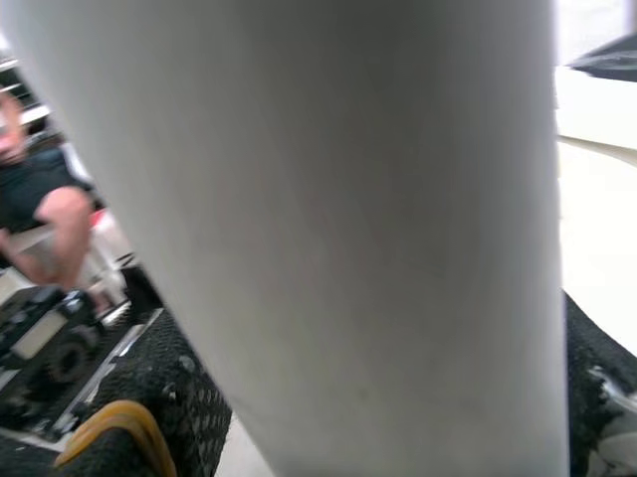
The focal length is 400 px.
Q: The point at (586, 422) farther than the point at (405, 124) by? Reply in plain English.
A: 20 millimetres.
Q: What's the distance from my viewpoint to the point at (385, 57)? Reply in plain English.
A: Looks like 37 millimetres.
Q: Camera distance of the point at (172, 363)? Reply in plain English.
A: 62 millimetres or so.
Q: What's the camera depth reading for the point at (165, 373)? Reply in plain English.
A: 61 millimetres.
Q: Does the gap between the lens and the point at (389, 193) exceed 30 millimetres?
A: yes
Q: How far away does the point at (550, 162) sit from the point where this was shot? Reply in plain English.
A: Looks like 50 millimetres.
